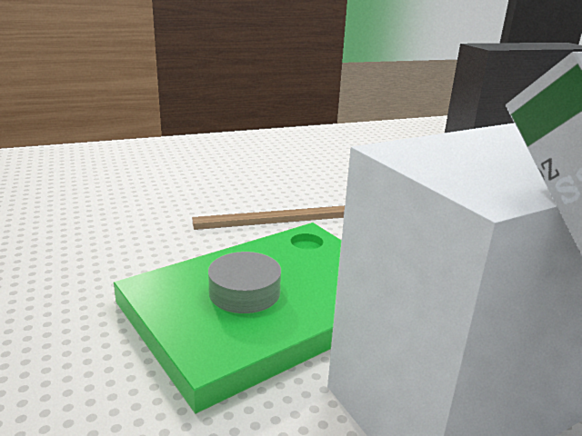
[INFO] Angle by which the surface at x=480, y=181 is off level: 0°
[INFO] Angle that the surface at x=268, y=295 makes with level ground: 90°
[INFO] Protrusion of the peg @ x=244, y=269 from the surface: 14 mm
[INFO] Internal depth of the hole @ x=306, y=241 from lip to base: 6 mm
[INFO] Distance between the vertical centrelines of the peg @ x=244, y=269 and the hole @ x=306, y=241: 68 mm
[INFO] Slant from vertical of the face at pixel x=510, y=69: 0°
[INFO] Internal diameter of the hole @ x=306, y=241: 21 mm
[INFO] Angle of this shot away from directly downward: 64°
